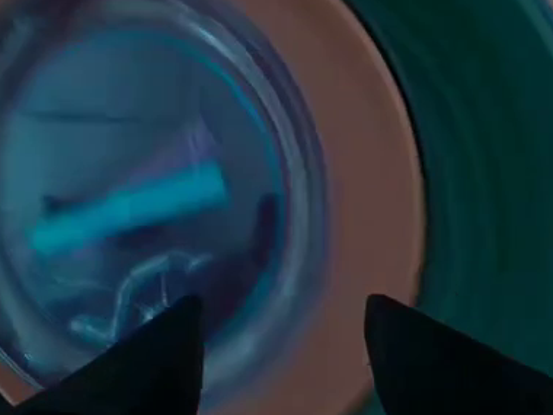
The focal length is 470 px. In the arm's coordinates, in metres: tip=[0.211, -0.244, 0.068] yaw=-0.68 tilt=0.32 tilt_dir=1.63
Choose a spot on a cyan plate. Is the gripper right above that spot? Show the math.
Cyan plate: at (122, 219)
Where the gripper would land: (321, 263)
Error right in the picture ≈ -0.073 m
Error up in the picture ≈ 0.018 m
Picture right, in the arm's axes = (cos(yaw), sin(yaw)) = (cos(-0.68), sin(-0.68)) = (0.778, -0.629)
Picture up, in the arm's axes = (-sin(yaw), cos(yaw)) = (0.629, 0.778)
Move = error right · picture right + error up · picture up = -0.073 · (0.778, -0.629) + 0.018 · (0.629, 0.778) = (-0.045, 0.060) m
New position = tip + move = (0.211, -0.244) + (-0.045, 0.060) = (0.166, -0.184) m
Length of the move = √((-0.045)² + 0.060²) = 0.075 m
Lined up (within 0.02 m)? 0.075 ≥ 0.02, so no
